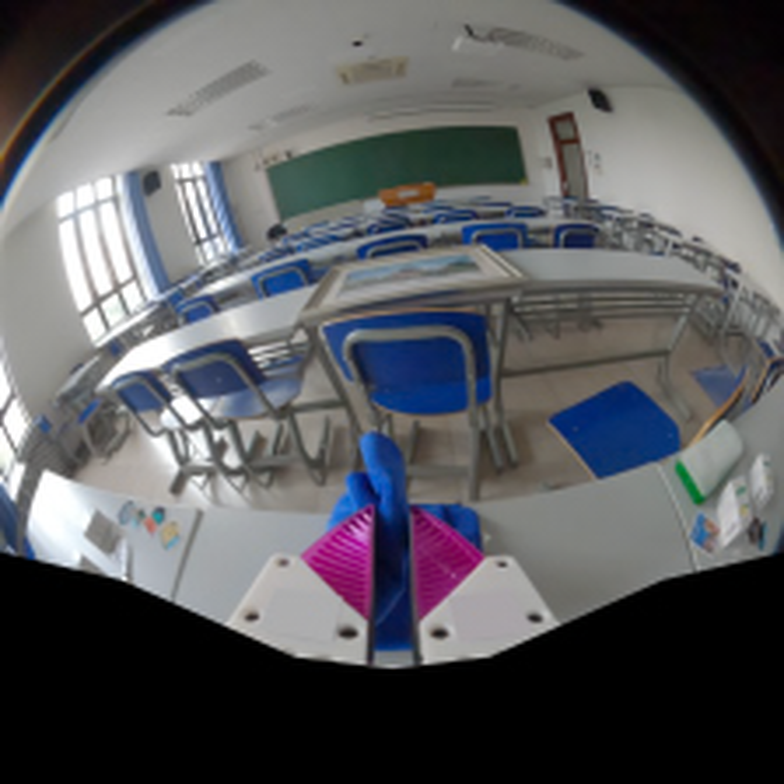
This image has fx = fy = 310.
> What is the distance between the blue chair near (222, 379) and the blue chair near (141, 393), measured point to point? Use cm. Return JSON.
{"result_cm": 46.2}
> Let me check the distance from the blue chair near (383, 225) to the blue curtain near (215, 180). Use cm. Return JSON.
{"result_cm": 571.2}
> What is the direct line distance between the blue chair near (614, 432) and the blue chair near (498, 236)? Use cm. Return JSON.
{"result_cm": 123.3}
